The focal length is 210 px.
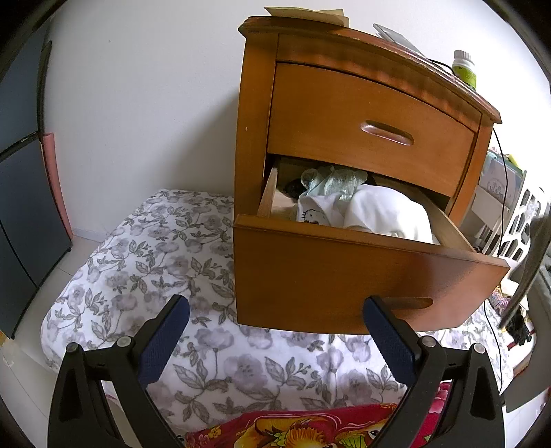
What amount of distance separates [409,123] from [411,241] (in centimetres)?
22.6

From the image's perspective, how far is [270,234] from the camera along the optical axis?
0.527 ft

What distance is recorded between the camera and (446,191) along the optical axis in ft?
1.011

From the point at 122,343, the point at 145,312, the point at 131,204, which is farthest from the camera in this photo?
the point at 131,204

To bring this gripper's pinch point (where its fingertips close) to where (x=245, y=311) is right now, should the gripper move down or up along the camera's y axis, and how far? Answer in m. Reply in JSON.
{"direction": "down", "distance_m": 0.050}

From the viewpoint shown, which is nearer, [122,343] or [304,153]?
[122,343]

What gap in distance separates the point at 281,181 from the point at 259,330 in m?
0.300

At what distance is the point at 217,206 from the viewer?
0.690 m

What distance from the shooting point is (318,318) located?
0.734 feet

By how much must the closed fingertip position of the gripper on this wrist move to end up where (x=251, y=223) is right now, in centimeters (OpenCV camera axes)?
(-1.7, -4.5, 3.1)

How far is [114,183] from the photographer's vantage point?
80.6 cm

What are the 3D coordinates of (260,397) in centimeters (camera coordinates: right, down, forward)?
(-2.2, 25.4, 26.2)

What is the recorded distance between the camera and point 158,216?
611mm

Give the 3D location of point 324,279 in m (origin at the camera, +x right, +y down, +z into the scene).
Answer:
(0.046, 0.039, 0.185)

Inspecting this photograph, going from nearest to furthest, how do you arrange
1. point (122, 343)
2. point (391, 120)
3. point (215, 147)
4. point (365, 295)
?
point (122, 343) < point (365, 295) < point (391, 120) < point (215, 147)

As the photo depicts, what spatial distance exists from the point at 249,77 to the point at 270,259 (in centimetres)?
25.8

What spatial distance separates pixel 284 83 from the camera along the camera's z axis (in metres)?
0.246

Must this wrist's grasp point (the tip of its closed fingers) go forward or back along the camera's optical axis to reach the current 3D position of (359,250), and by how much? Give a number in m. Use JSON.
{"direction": "forward", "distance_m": 0.032}

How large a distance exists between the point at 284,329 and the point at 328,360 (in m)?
0.158

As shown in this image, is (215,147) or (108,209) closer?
(215,147)

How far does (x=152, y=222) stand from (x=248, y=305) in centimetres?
52.6

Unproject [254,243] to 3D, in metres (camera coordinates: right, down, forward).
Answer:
(-0.016, 0.006, 0.167)

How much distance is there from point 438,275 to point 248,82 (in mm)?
346

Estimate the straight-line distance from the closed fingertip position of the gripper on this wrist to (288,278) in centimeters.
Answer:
5.9

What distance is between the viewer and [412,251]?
15.8 centimetres

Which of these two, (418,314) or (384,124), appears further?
(384,124)

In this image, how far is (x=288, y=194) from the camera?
0.421 meters
